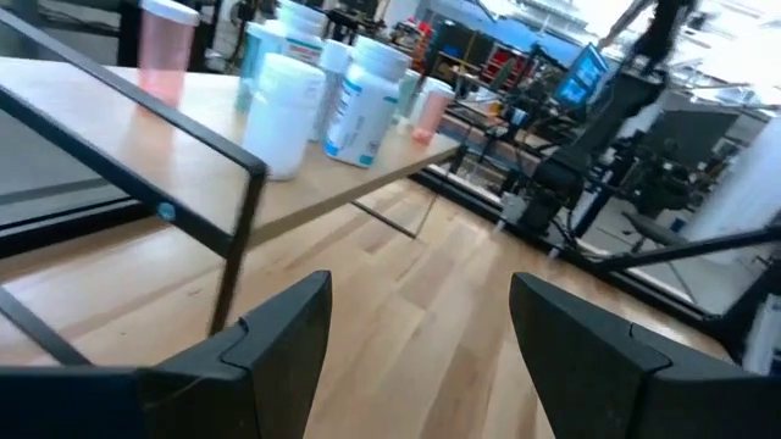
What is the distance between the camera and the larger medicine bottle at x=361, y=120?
The camera is 27.2 centimetres from the larger medicine bottle at x=361, y=120.
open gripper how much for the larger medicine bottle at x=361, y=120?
Looks like 3.7 centimetres.
